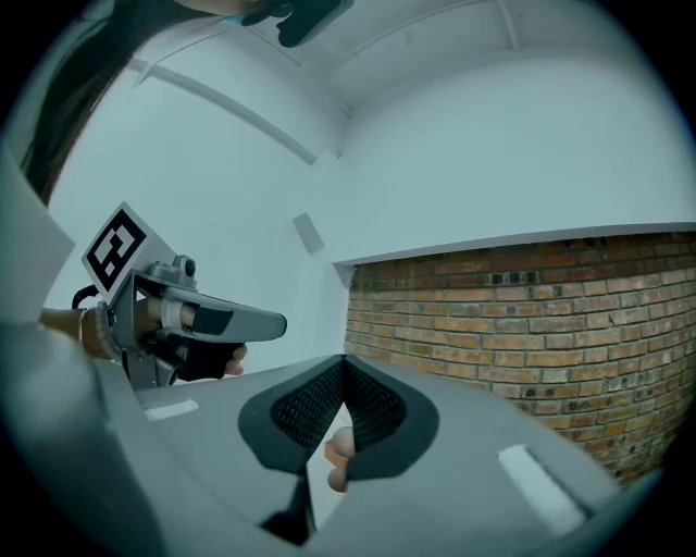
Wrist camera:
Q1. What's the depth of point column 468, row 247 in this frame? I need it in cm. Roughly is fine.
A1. Approximately 53 centimetres.

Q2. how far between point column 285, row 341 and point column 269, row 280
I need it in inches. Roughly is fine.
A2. Approximately 13 inches.

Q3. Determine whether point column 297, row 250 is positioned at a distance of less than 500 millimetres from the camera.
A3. No.

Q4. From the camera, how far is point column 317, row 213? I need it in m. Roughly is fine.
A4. Approximately 0.87 metres.

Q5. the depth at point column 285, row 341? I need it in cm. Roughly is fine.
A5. Approximately 67 centimetres.

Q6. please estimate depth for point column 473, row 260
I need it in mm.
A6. Approximately 572 millimetres.

